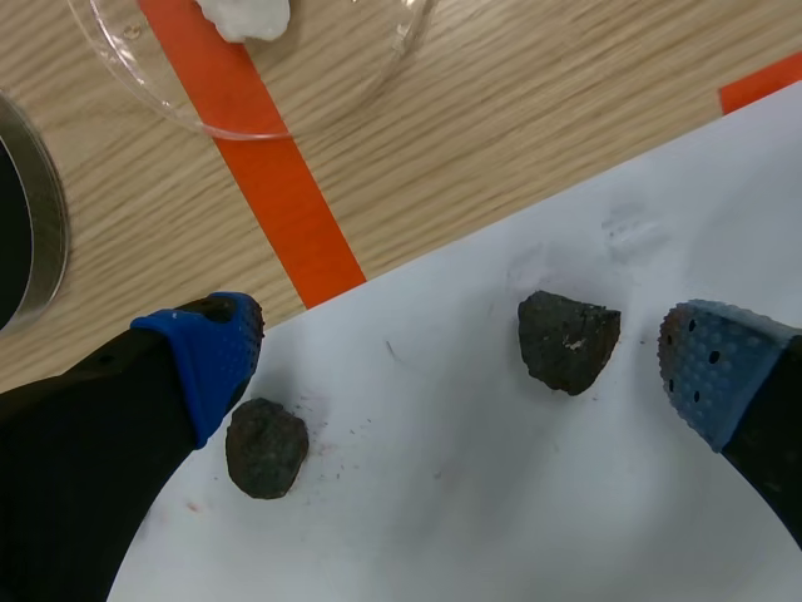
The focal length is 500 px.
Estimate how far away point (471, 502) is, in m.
0.152
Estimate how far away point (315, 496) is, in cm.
15.9
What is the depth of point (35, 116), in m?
0.135
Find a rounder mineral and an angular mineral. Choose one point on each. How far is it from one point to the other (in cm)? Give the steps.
Rounder mineral: pixel (266, 447), depth ≈ 13.8 cm
Angular mineral: pixel (567, 340), depth ≈ 11.6 cm
Difference in the image plane ≈ 8.3 cm
Depth difference = 13.8 − 11.6 = 2.2 cm
Distance = √(difference in the image plane² + depth difference²) = √(8.3² + 2.2²) = 8.6 cm
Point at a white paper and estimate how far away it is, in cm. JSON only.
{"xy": [501, 503], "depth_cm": 15.1}
